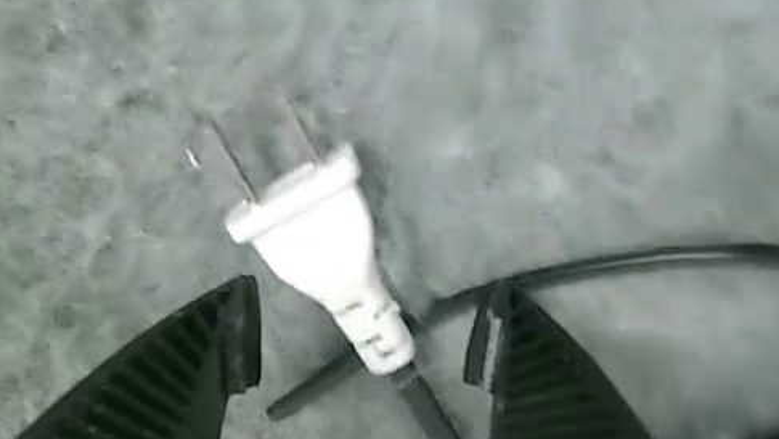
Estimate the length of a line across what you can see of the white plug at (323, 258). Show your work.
True size: about 4.3 cm
Endpoints: (282, 175), (381, 374)
Apparent size = sqrt((381 - 282)^2 + (374 - 175)^2) = 222 px
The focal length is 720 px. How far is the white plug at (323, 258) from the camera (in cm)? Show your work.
Depth = focal length * true size / apparent size = 720 * 4.3 / 222 = 13.9 cm
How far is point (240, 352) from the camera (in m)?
0.121
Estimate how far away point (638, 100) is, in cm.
11.6
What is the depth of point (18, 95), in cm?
14.5
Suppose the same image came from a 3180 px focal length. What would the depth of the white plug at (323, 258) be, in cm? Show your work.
Depth = focal length * true size / apparent size = 3180 * 4.3 / 222 = 61.6 cm
